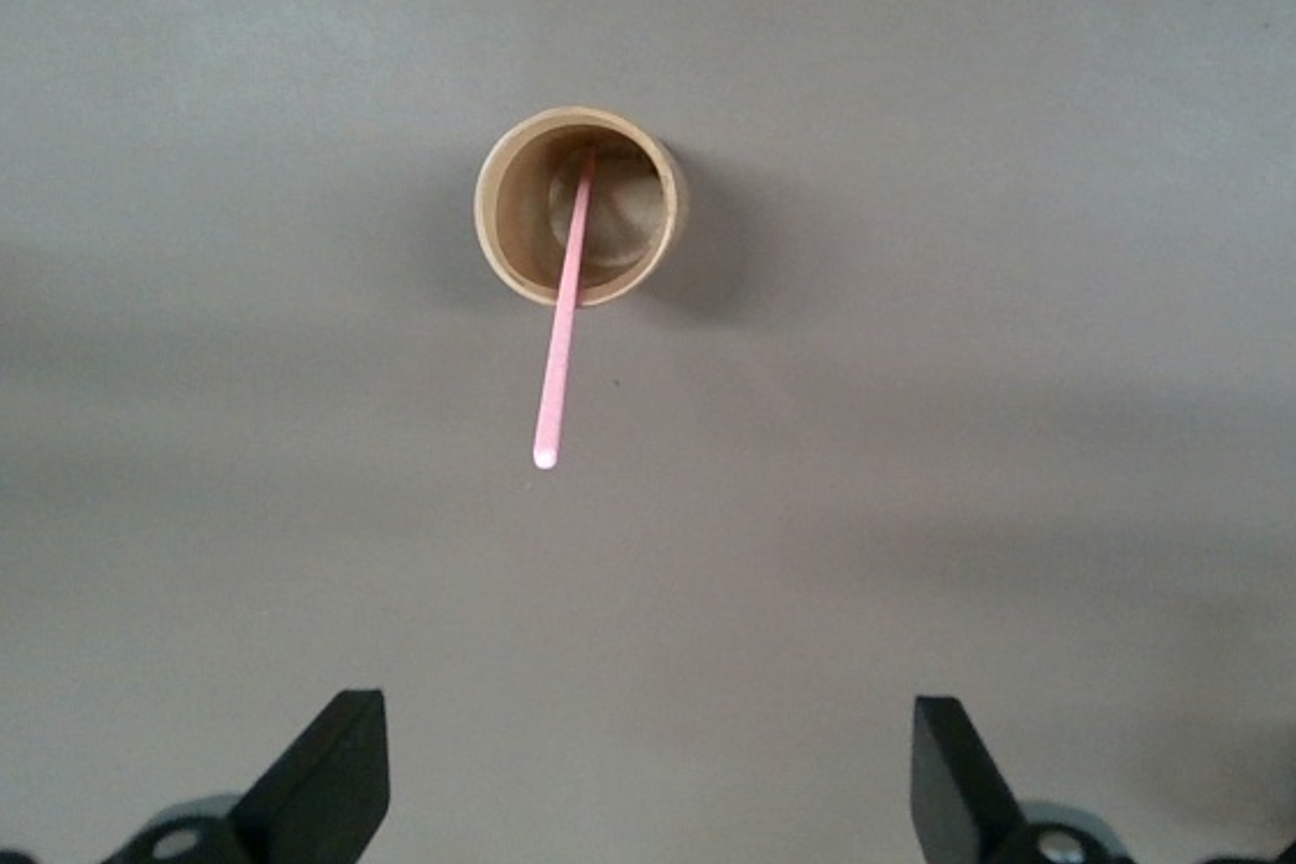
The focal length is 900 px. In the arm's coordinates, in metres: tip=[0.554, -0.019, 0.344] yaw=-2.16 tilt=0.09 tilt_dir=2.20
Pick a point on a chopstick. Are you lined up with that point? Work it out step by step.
Chopstick: at (564, 306)
Where the gripper would land: (710, 375)
Gap right in the picture ≈ -0.053 m
Gap up in the picture ≈ 0.055 m
Picture right, in the arm's axes = (cos(yaw), sin(yaw)) = (cos(-2.16), sin(-2.16)) = (-0.556, -0.831)
Picture up, in the arm's axes = (-sin(yaw), cos(yaw)) = (0.831, -0.556)
Move = gap right * picture right + gap up * picture up = -0.053 * (-0.556, -0.831) + 0.055 * (0.831, -0.556) = (0.075, 0.013) m
Goal = tip + move = (0.554, -0.019) + (0.075, 0.013) = (0.629, -0.006) m
Length of the move = sqrt(0.075^2 + 0.013^2) = 0.076 m
Lined up (within 0.02 m)? 0.076 >= 0.02, so no
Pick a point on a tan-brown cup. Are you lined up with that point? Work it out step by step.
Tan-brown cup: at (523, 213)
Where the gripper would land: (710, 375)
Gap right in the picture ≈ -0.085 m
Gap up in the picture ≈ 0.091 m
Picture right, in the arm's axes = (cos(yaw), sin(yaw)) = (cos(-2.16), sin(-2.16)) = (-0.556, -0.831)
Picture up, in the arm's axes = (-sin(yaw), cos(yaw)) = (0.831, -0.556)
Move = gap right * picture right + gap up * picture up = -0.085 * (-0.556, -0.831) + 0.091 * (0.831, -0.556) = (0.123, 0.020) m
Goal = tip + move = (0.554, -0.019) + (0.123, 0.020) = (0.677, 0.001) m
Length of the move = sqrt(0.123^2 + 0.020^2) = 0.125 m
Lined up (within 0.02 m)? 0.125 >= 0.02, so no
